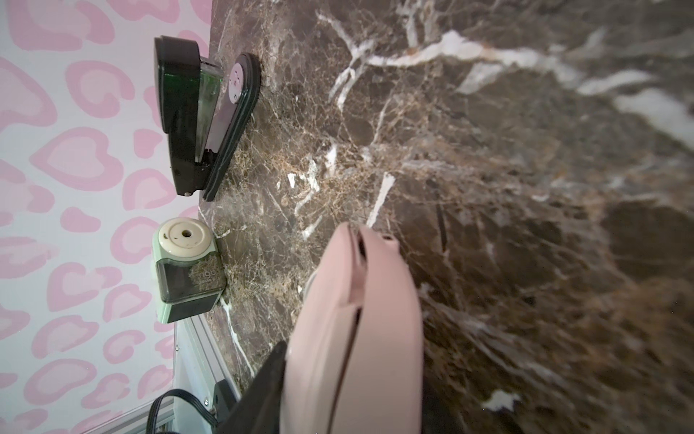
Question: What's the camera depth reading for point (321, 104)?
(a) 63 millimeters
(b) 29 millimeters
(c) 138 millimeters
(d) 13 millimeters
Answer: c

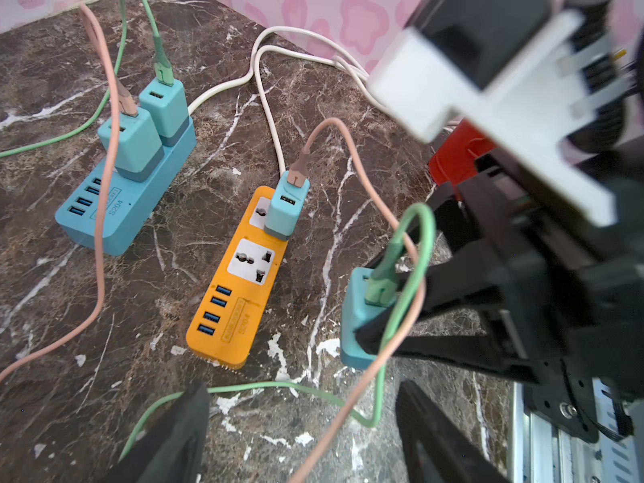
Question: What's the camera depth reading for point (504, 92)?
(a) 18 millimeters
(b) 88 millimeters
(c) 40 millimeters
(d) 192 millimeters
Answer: b

